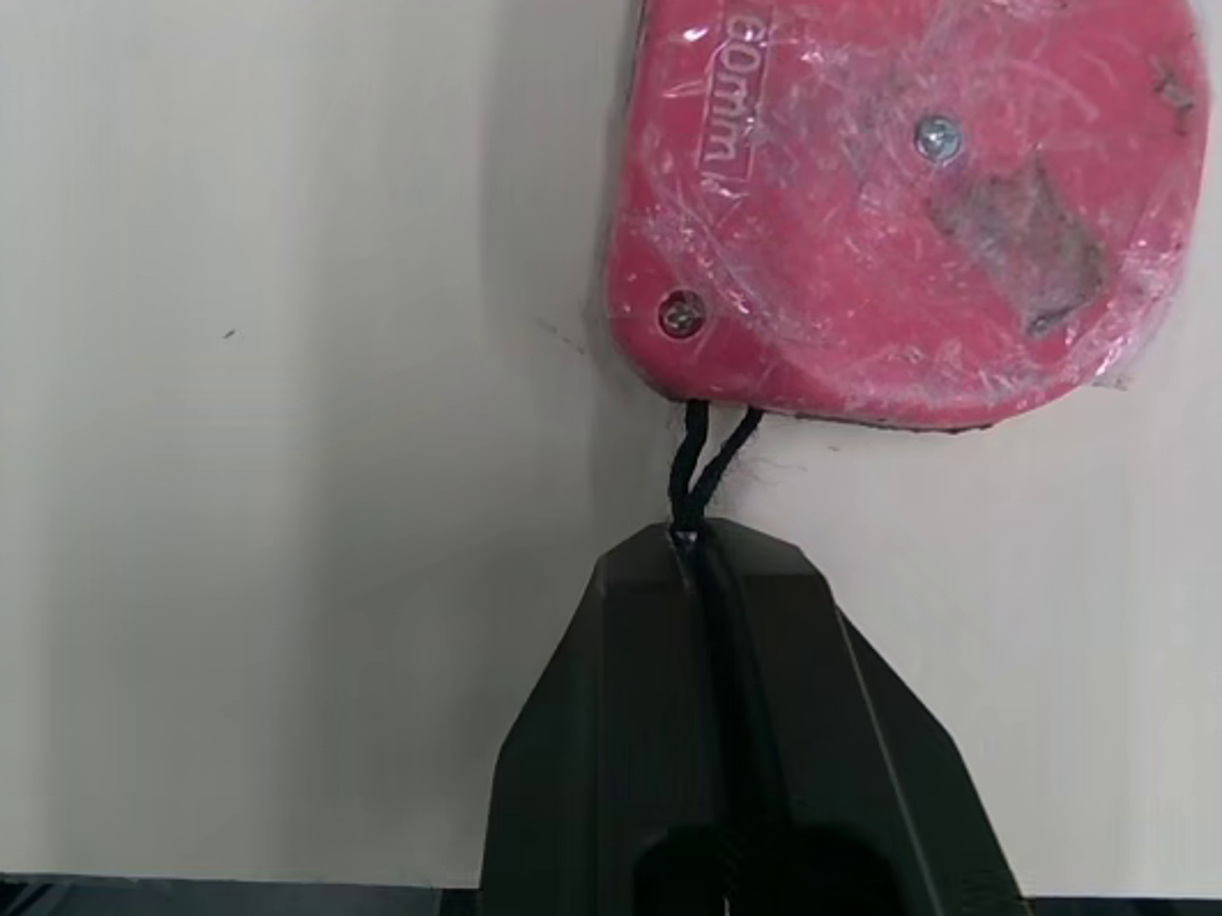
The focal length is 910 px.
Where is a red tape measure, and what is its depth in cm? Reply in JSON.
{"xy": [903, 166], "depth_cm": 8.7}
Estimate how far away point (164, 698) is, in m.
0.10
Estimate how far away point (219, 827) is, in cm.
10.5
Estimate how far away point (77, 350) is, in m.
0.10
